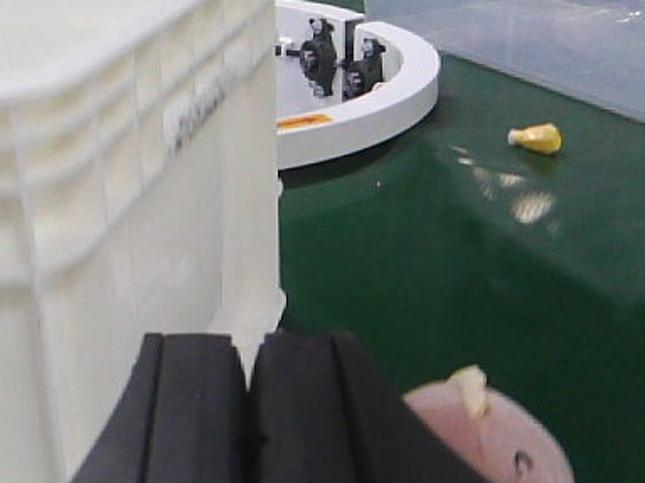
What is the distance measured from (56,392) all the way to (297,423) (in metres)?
0.157

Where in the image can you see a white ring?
[381, 95]

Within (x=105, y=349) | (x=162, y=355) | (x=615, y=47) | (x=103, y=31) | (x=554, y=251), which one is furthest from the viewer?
(x=615, y=47)

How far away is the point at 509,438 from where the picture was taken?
0.337m

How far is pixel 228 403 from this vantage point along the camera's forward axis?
9.9 cm

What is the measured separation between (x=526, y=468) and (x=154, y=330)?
149 millimetres

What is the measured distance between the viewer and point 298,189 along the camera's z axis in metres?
0.693

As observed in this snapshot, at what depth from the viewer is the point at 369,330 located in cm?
50.7

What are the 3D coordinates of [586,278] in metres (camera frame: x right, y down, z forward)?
(0.170, 0.023, 0.566)

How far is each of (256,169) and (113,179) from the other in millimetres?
197

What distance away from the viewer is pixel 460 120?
846mm

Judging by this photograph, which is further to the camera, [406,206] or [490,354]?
[406,206]

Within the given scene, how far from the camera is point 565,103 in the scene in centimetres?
88.7

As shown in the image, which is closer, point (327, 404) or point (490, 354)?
point (327, 404)

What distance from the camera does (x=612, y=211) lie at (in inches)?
25.88

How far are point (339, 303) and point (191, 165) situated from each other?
0.228 meters

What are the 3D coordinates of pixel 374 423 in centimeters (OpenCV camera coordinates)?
(0.5, 1.9, 8.9)

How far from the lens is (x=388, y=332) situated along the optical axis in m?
0.506
